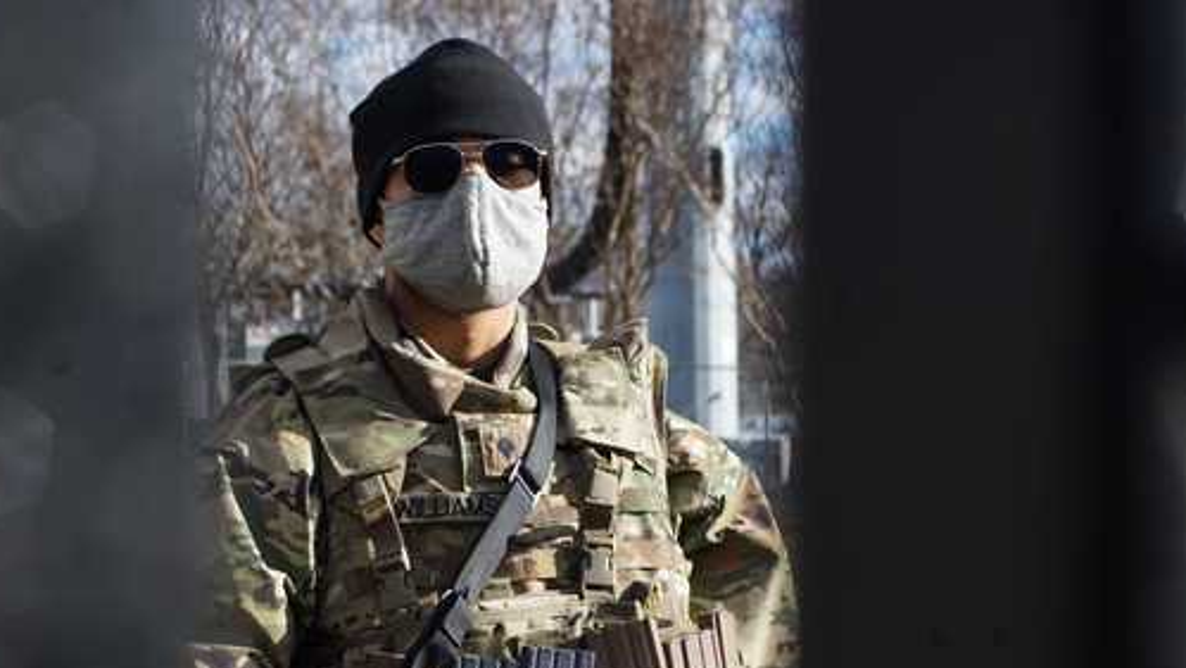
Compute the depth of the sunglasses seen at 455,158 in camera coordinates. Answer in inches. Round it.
roughly 131in
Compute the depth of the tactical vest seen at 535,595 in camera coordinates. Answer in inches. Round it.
roughly 122in
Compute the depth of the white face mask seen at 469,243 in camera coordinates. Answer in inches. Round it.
roughly 129in
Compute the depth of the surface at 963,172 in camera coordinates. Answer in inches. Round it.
roughly 59in
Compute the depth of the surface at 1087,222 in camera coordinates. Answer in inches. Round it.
roughly 59in
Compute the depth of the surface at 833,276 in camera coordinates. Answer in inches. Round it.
roughly 60in
